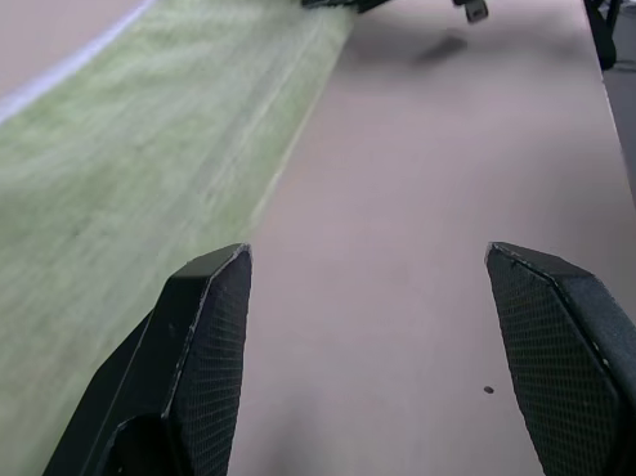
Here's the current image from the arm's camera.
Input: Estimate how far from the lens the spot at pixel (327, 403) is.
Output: Around 5.5 inches
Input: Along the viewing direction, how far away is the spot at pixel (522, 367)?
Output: Around 3.6 inches
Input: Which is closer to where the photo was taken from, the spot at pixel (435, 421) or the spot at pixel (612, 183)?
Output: The spot at pixel (435, 421)
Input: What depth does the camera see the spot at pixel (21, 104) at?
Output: Around 8.4 inches
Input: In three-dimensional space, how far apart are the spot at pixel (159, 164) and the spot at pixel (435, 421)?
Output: Around 5.3 inches
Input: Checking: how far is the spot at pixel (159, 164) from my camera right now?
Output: Around 7.6 inches
